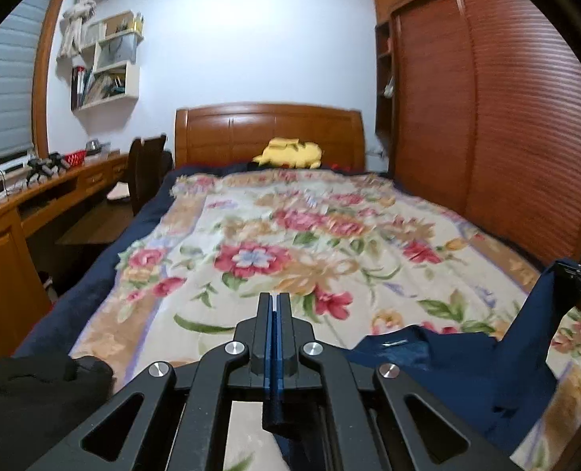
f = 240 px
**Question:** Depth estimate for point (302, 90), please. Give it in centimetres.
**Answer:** 162.4 cm.

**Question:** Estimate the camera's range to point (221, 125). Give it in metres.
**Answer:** 1.552 m.

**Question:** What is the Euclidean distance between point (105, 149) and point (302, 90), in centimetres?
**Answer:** 162.5 cm.

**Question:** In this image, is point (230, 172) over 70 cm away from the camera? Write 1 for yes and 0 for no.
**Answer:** 1

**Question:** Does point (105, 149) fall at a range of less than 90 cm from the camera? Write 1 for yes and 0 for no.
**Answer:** 0

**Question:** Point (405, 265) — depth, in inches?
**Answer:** 23.6 in.

